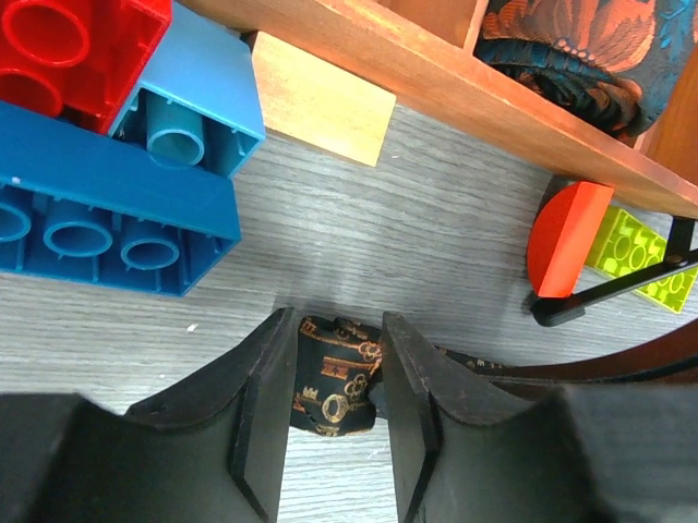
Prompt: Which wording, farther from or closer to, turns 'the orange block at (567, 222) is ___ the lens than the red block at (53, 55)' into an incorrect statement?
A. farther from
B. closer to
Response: B

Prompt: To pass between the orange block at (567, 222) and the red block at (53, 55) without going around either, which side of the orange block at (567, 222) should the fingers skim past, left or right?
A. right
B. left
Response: B

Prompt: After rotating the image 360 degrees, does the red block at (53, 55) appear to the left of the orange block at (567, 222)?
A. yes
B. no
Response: A

